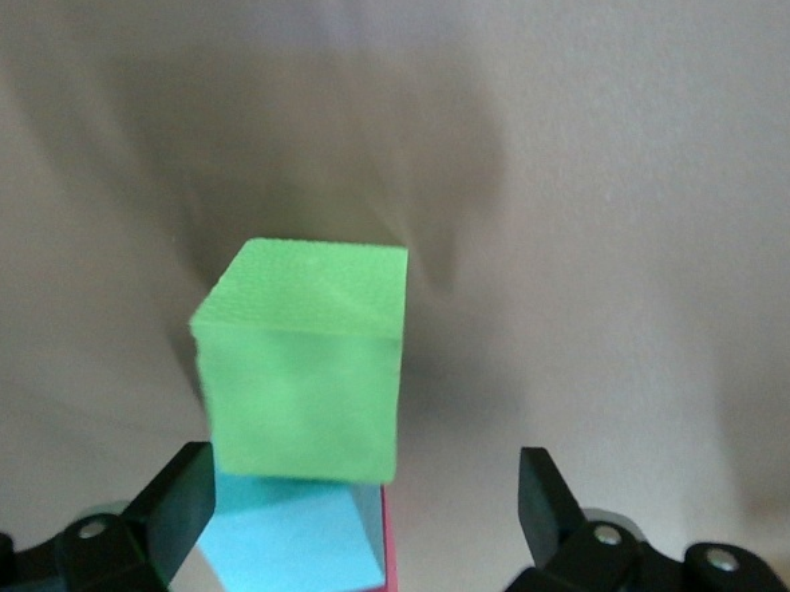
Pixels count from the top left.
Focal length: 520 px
Q: The green block at [304, 366] remains still. In the picture, must the light blue block at [289, 539] travel down or up to get to it? Format: JSON
A: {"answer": "up"}
Q: Could you check whether the gripper is right or left of the light blue block at [289, 539] in this image? Format: JSON
A: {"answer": "right"}
Q: To back the gripper away from the green block at [304, 366] along the image's horizontal axis, should it move left or right? Format: JSON
A: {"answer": "right"}
Q: Is it true that advancing the gripper 4.9 centimetres would make its fingertips overshoot the light blue block at [289, 539]? Format: JSON
A: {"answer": true}
